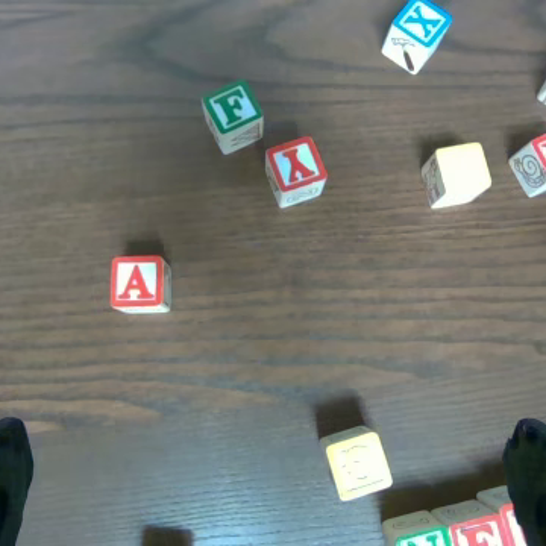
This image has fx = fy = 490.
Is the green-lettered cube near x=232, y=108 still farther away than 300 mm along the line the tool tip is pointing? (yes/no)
no
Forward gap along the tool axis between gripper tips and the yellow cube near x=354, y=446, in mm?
132 mm along the approach axis.
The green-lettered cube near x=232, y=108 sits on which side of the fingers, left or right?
I'd say left.
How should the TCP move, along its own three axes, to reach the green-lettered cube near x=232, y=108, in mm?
Go 20 mm left, 30 mm up and 253 mm forward.
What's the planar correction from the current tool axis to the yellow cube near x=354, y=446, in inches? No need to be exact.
The in-plane displacement from the gripper axis to the yellow cube near x=354, y=446 amounts to 2 in right and 5 in down.
